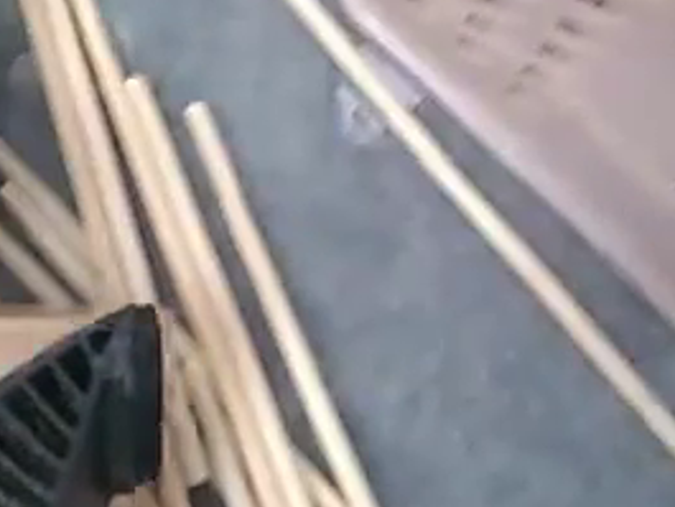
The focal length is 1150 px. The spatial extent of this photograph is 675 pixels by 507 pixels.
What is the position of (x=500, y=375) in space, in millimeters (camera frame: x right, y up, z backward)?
(39, -29, -288)

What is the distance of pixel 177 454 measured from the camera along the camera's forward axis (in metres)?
0.28

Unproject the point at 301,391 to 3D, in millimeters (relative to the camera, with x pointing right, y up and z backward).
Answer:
(-9, -33, -284)

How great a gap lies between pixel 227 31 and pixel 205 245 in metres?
0.06

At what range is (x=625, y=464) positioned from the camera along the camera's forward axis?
288 mm

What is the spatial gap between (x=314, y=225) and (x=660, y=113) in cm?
10.0

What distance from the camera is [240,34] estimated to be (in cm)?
29.5

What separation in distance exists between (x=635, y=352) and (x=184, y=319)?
0.11 m

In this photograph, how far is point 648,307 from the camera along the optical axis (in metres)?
0.29

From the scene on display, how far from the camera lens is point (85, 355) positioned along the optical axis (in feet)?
0.40

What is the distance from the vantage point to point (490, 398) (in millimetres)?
287

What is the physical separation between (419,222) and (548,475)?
0.07 metres

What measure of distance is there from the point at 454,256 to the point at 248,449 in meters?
0.07

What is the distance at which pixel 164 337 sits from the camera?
27.9cm

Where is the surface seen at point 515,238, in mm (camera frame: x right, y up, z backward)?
(44, 4, -293)

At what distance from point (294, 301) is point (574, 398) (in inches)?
2.77

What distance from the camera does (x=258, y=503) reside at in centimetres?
28.1

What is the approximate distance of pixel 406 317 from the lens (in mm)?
288
